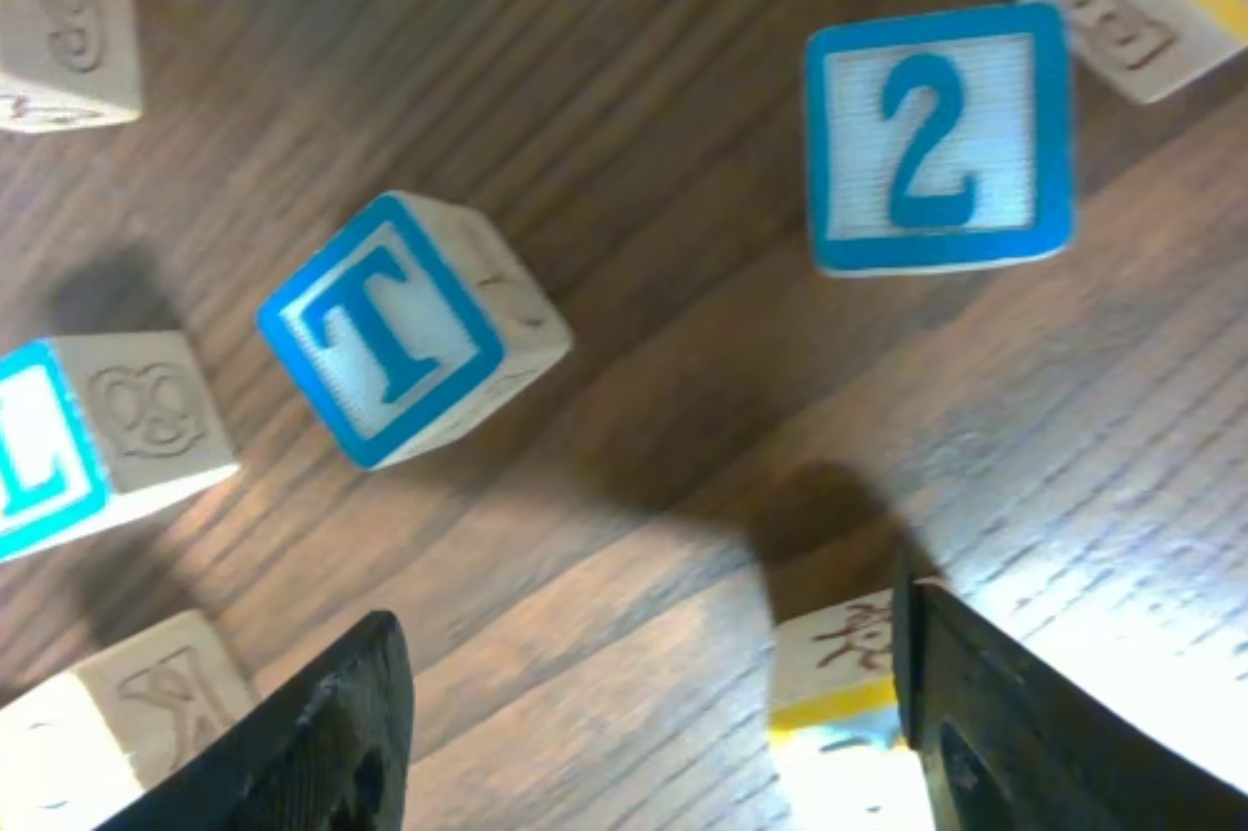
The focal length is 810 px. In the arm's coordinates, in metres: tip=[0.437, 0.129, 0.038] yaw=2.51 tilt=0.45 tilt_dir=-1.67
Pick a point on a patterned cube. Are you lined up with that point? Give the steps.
Patterned cube: pixel (936, 88)
Where the gripper would land: (702, 570)
Gap right in the image ≈ 0.033 m
Gap up in the image ≈ 0.069 m
Image right, in the arm's axes = (cos(yaw), sin(yaw)) = (cos(2.51), sin(2.51)) = (-0.807, 0.590)
Image up, in the arm's axes = (-sin(yaw), cos(yaw)) = (-0.590, -0.807)
Move = gap right × image right + gap up × image up = 0.033 × (-0.807, 0.590) + 0.069 × (-0.590, -0.807) = (-0.067, -0.036) m
Target = tip + move = (0.437, 0.129) + (-0.067, -0.036) = (0.370, 0.093) m
Length of the move = √((-0.067)² + (-0.036)²) = 0.076 m
Lined up (within 0.02 m)? 0.076 ≥ 0.02, so no
